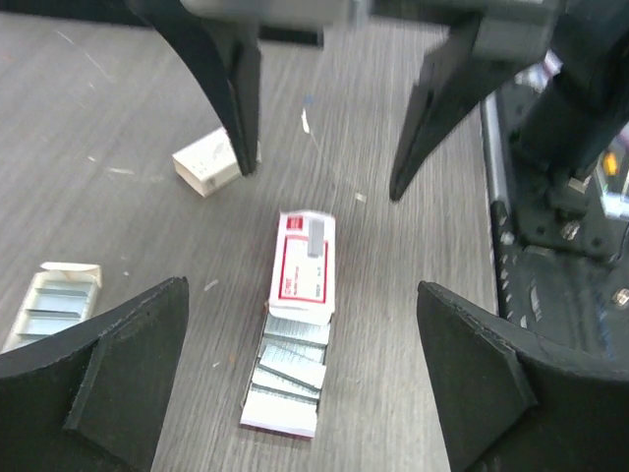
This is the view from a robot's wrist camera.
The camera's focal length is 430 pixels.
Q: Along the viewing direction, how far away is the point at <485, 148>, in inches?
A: 14.2 inches
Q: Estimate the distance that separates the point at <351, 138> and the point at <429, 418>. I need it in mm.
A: 217 millimeters
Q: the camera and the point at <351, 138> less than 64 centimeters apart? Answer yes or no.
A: yes
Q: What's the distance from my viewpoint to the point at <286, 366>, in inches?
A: 8.4 inches
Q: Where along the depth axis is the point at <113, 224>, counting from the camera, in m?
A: 0.269 meters
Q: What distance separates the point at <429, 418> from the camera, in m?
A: 0.222 meters
